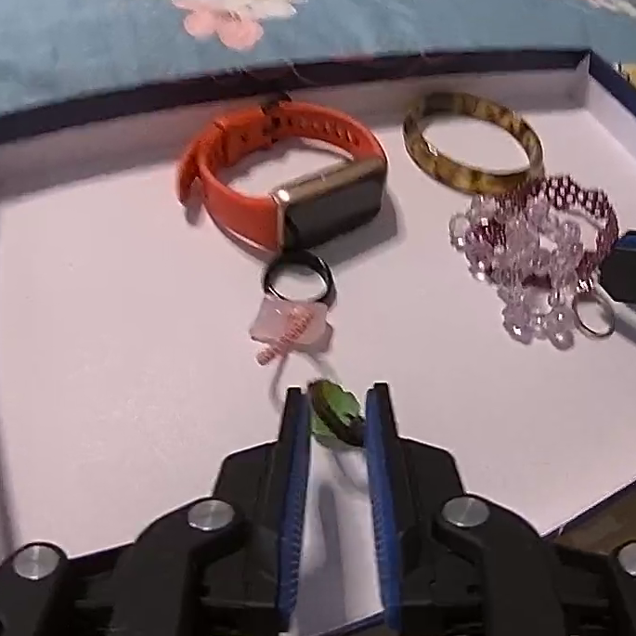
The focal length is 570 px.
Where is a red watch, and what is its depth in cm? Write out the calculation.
Position in the image: (320, 206)
Opposite edges: (182, 158), (382, 193)
Size in pixels = √((382 - 182)² + (193 - 158)²) = 203 px
Physical size ≈ 7.1 cm
Distance = focal length · physical size / size in pixels = 570 · 7.1 / 203 = 19.9 cm
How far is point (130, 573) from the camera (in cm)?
6.5
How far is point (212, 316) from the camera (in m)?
0.172
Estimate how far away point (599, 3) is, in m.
0.675
